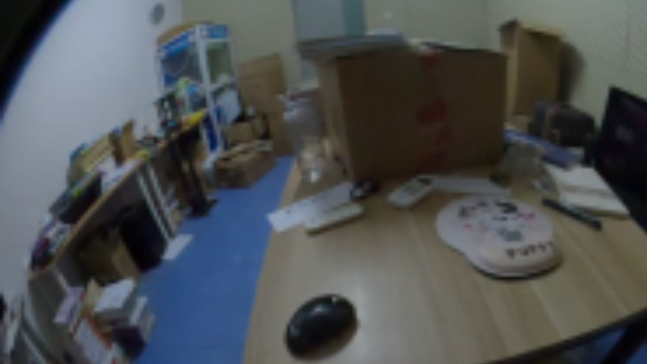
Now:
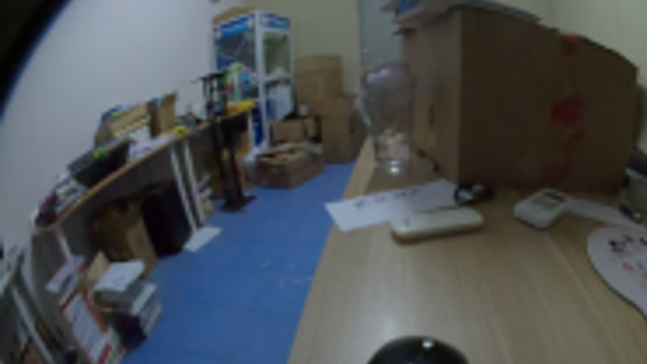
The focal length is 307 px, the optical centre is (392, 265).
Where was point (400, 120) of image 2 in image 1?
[311, 143]
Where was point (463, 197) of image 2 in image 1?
[356, 194]
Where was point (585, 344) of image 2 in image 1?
[409, 280]
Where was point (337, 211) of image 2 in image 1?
[274, 219]
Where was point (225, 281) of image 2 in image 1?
[204, 281]
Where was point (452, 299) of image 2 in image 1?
[334, 263]
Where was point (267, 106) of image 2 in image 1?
[217, 113]
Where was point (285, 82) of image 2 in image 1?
[230, 87]
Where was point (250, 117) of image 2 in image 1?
[202, 126]
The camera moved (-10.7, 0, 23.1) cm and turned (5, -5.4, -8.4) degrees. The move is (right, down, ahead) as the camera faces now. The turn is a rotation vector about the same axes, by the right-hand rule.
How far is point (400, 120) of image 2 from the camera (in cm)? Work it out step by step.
Same point in image 1: (311, 143)
Lens distortion: too large to triangulate
Depth by eye ≈ 51.3 cm
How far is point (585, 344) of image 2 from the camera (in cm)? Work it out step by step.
Same point in image 1: (409, 280)
Lens distortion: too large to triangulate
Depth by eye ≈ 22.2 cm
